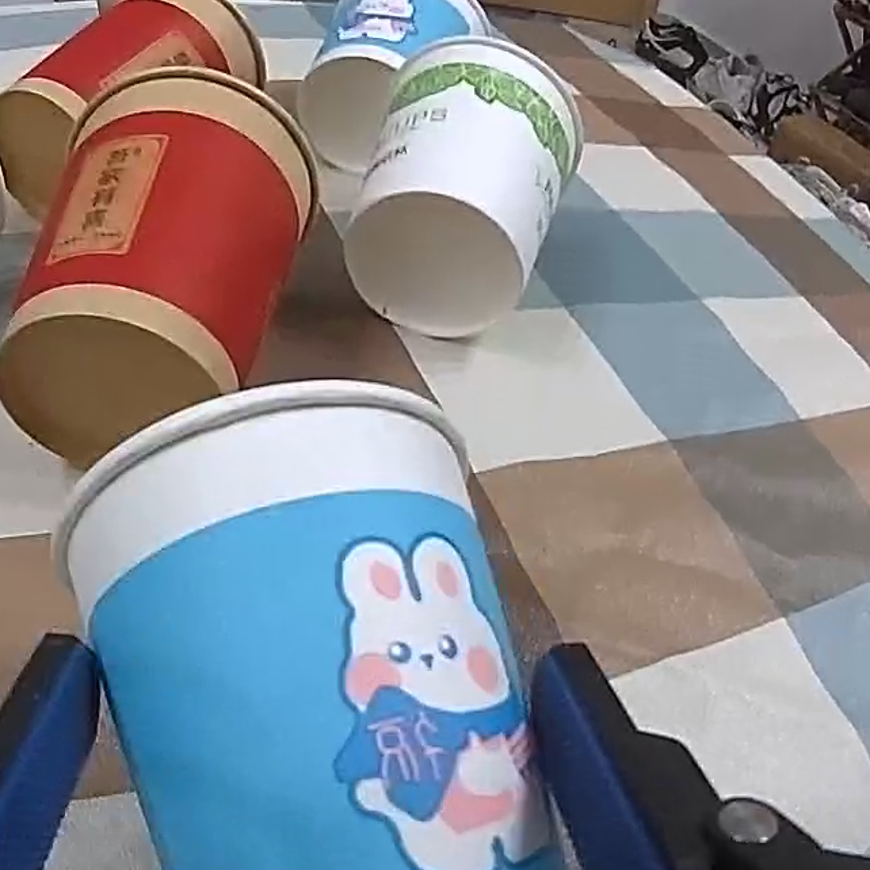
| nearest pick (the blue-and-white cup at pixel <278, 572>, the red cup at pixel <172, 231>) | blue-and-white cup |
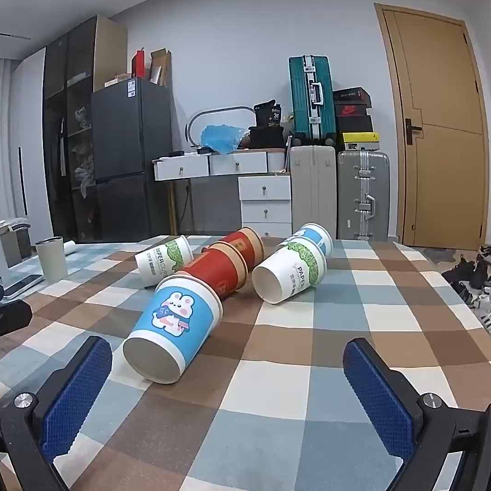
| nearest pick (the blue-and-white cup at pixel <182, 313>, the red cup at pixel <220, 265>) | blue-and-white cup |
